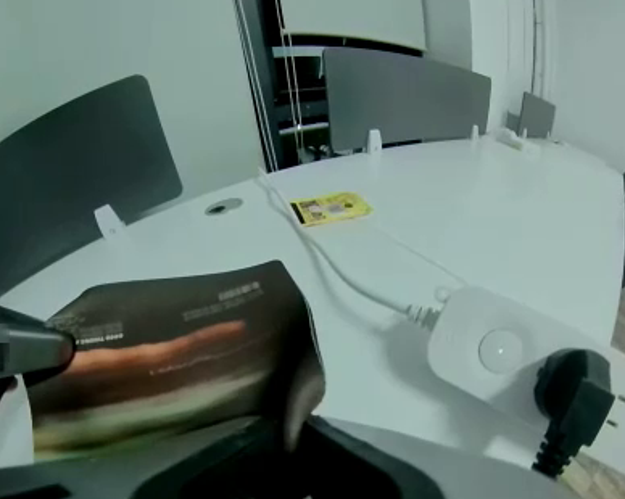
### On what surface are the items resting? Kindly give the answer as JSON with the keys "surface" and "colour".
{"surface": "table", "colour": "white"}

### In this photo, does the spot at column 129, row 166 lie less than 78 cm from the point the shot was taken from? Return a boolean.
true

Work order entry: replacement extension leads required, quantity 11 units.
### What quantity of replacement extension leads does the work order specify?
The work order specifies 11 units.

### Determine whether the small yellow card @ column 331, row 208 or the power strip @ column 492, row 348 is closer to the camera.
the power strip

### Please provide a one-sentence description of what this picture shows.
A dark printed packet or sheet is by a black gripper at a white table, which also holds a white power strip with a black plug and a flat yellow item, with grey panels standing along the table's far edge.

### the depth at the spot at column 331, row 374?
around 13.5 cm

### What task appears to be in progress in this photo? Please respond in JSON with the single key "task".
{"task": "handling a dark printed packet or sheet with a gripper"}

